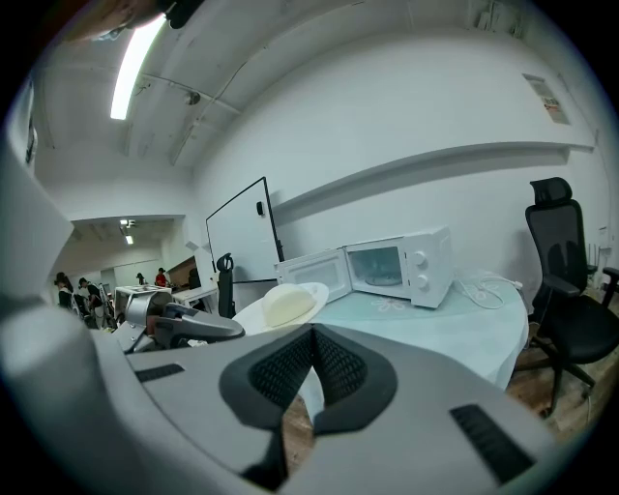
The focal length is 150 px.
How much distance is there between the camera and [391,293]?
0.56 m

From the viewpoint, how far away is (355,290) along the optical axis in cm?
75.6

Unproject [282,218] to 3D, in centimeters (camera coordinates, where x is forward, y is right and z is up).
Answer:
(148.9, -29.5, 31.3)

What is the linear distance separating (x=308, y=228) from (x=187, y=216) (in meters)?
2.56

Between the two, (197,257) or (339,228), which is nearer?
(339,228)

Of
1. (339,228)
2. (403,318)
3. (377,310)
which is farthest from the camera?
(339,228)

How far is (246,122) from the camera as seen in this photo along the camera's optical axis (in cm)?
149.9

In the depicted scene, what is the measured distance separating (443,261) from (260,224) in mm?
1261

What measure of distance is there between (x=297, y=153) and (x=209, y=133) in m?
2.04

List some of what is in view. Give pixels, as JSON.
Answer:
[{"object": "dish", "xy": [314, 295]}]

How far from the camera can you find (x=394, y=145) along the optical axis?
0.81 meters

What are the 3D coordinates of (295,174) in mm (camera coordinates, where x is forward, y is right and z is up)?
(1210, -139, 651)

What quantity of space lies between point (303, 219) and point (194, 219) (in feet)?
7.93

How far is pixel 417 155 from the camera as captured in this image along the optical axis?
0.76m

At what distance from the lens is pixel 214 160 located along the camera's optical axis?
1.94 metres

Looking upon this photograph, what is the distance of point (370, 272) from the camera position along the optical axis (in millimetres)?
832

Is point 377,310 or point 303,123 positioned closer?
point 377,310

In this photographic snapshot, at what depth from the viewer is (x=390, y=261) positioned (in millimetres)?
804
